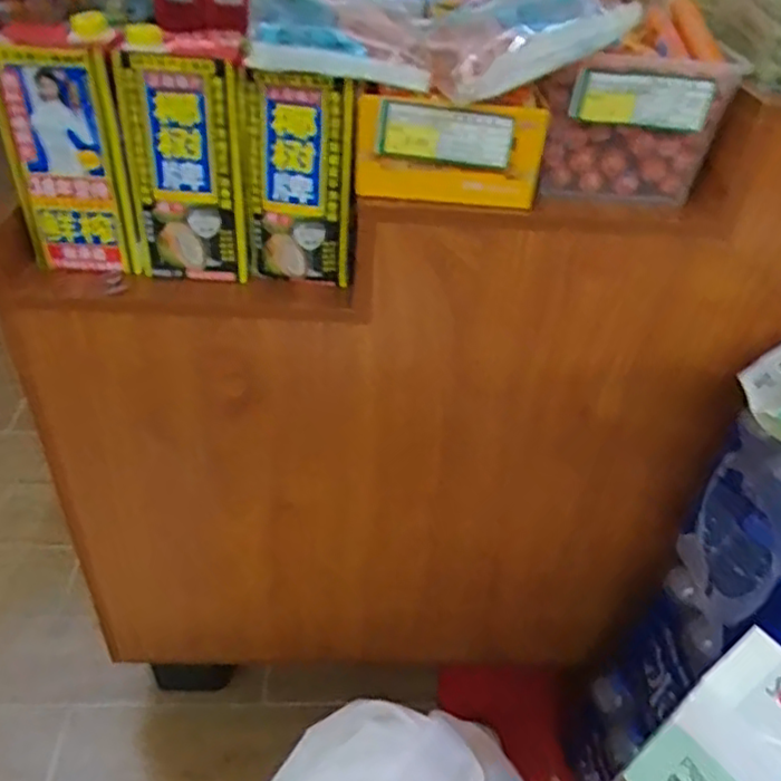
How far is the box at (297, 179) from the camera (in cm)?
60.5
